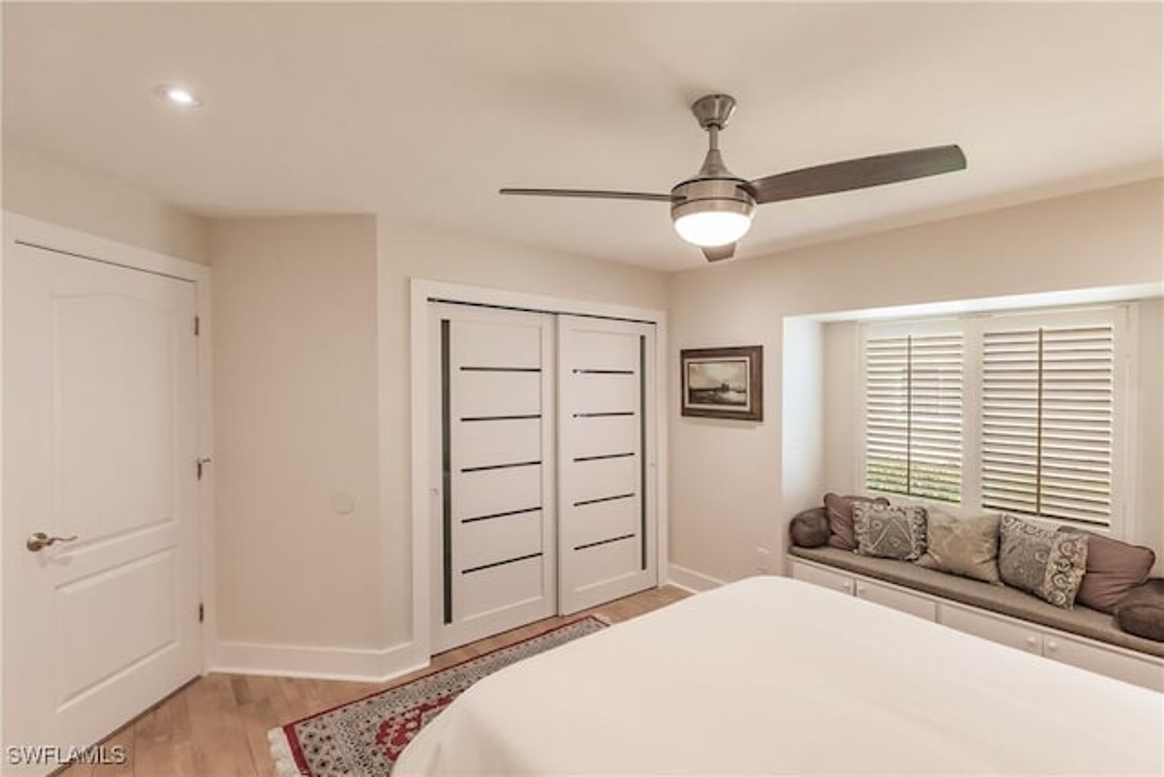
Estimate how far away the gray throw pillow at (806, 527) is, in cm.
354.7
